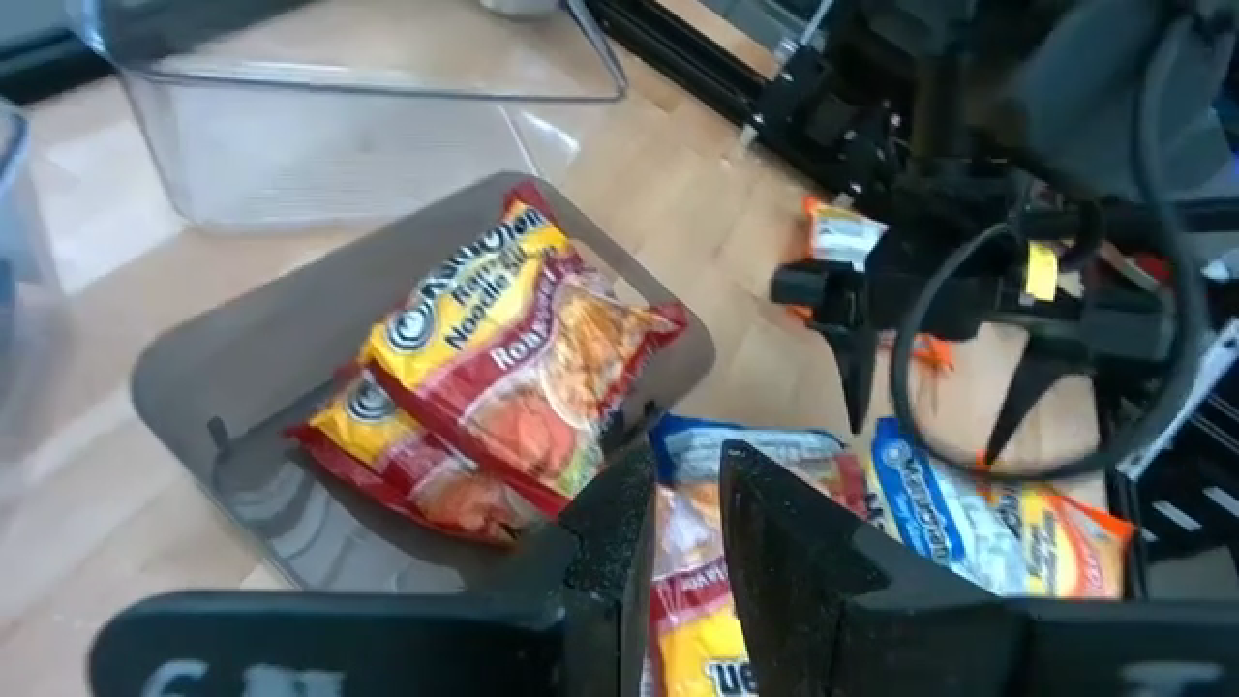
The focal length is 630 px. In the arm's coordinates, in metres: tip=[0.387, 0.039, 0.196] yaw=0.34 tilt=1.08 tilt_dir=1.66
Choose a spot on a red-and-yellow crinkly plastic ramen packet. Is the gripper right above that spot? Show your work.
Red-and-yellow crinkly plastic ramen packet: pixel (362, 438)
Going straight down, the gripper lands at: (444, 685)
Offset right in the picture ≈ -0.056 m
Offset up in the picture ≈ 0.080 m
Picture right, in the arm's axes = (cos(yaw), sin(yaw)) = (cos(0.34), sin(0.34)) = (0.943, 0.333)
Picture up, in the arm's axes = (-sin(yaw), cos(yaw)) = (-0.333, 0.943)
Move = offset right × picture right + offset up × picture up = -0.056 × (0.943, 0.333) + 0.080 × (-0.333, 0.943) = (-0.079, 0.057) m
Goal = tip + move = (0.387, 0.039) + (-0.079, 0.057) = (0.308, 0.096) m
Length of the move = √((-0.079)² + 0.057²) = 0.097 m
Lined up (within 0.02 m)? 0.097 ≥ 0.02, so no
